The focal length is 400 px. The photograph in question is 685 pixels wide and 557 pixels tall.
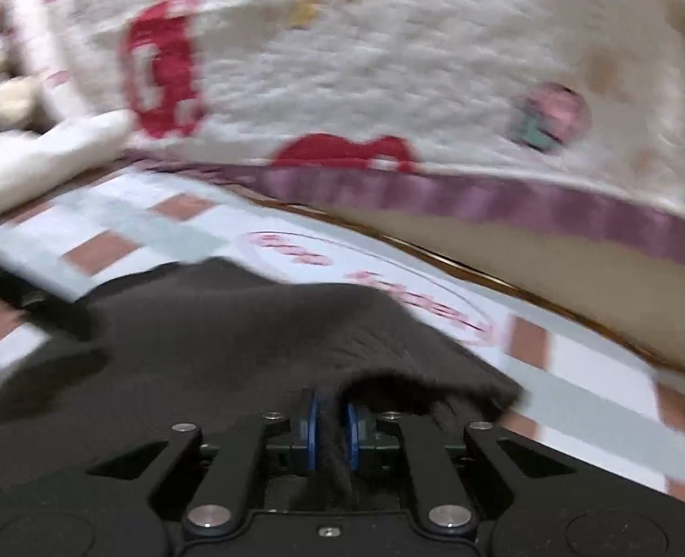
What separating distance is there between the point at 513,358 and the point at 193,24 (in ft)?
1.849

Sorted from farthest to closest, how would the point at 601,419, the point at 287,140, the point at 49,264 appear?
the point at 287,140 → the point at 49,264 → the point at 601,419

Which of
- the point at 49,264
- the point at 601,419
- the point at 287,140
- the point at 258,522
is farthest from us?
the point at 287,140

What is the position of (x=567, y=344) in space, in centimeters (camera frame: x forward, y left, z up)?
(37.7, -23.8, -6.5)

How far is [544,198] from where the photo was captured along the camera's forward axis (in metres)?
0.357

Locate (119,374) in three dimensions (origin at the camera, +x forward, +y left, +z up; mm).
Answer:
(212, 133, -55)

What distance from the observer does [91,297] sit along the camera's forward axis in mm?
327

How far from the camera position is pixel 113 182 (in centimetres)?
53.4

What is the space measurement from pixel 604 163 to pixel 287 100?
35.3cm

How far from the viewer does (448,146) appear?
0.389 m

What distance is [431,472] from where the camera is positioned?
69 mm

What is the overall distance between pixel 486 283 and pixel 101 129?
1.915 feet

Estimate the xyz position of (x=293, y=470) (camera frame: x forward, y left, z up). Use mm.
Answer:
(91, 12, -47)

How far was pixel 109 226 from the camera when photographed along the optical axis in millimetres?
432

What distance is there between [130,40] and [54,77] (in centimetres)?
28.1

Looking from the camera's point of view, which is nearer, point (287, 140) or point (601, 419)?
point (601, 419)

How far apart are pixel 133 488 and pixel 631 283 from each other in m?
0.445

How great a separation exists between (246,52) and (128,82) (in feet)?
0.894

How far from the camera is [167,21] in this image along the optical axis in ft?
1.537

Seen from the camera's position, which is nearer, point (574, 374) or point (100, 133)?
point (574, 374)

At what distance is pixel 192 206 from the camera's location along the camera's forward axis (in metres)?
0.491

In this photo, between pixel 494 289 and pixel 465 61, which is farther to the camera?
pixel 494 289

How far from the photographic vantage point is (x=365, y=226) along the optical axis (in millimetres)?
480
